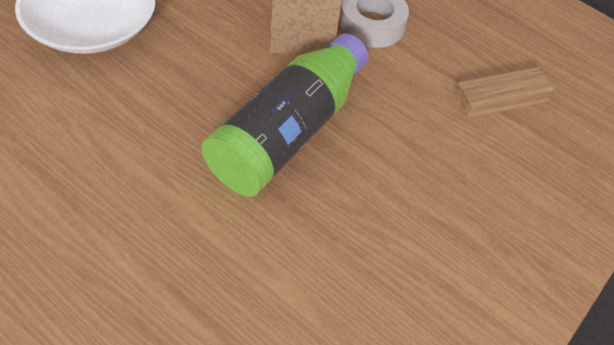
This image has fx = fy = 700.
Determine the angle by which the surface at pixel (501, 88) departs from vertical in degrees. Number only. 90
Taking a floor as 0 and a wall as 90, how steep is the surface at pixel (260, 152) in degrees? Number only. 40
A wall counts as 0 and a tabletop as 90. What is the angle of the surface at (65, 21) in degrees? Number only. 90
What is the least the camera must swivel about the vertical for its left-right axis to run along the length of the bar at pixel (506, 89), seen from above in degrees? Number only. 17
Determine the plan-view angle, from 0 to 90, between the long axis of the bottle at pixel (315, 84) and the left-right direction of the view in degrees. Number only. 54
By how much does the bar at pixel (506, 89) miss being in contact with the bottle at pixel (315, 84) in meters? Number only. 0.073
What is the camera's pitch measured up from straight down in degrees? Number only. 36
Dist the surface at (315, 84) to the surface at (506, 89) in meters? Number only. 0.162
